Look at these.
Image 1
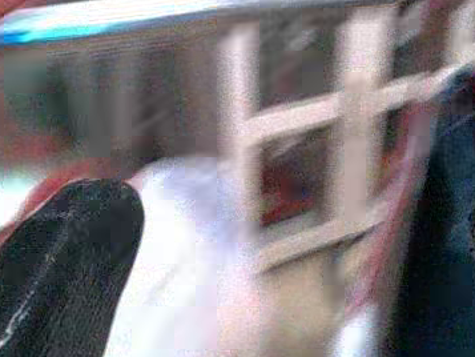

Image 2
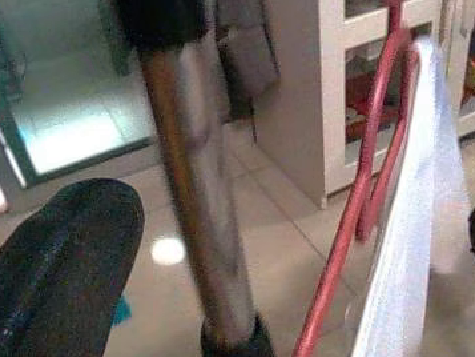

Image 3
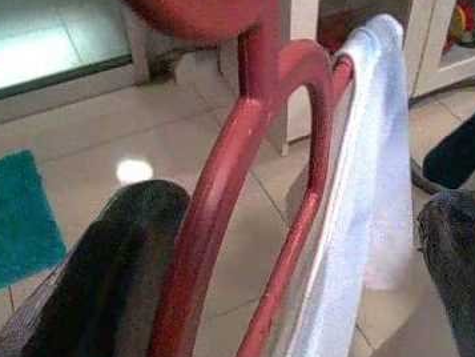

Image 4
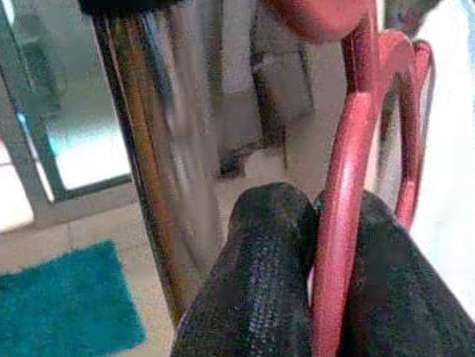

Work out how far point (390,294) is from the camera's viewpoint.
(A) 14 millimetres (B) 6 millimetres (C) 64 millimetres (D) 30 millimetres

C

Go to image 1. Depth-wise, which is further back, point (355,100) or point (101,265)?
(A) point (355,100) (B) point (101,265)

A

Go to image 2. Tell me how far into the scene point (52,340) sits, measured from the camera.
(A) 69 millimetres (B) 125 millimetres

A

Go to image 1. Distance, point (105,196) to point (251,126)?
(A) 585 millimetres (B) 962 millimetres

B

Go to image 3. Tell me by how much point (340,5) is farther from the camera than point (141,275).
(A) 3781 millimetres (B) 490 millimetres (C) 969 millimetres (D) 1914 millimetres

C

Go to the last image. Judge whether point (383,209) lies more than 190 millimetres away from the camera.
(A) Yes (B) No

B

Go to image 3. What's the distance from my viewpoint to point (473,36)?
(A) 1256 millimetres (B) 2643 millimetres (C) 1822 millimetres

A

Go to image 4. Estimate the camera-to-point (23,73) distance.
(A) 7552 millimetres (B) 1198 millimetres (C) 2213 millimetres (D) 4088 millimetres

B

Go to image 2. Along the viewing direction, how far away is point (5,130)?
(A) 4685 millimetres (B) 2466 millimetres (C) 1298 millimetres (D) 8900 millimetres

C

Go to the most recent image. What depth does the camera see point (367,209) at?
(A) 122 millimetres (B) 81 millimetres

B

